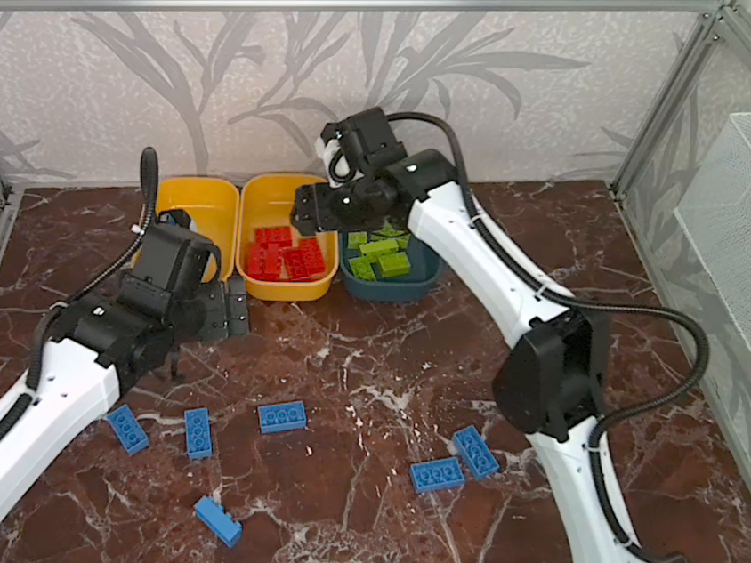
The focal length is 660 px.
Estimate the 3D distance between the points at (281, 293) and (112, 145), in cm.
42.3
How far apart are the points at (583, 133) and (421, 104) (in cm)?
31.3
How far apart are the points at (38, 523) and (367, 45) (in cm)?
84.2
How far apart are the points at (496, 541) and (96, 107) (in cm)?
91.1
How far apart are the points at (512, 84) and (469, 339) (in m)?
0.441
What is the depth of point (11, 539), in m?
0.838
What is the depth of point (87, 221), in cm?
118.9
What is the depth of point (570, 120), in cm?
117.5
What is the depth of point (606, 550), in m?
0.640
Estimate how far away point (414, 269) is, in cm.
109.3
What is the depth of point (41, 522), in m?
0.851
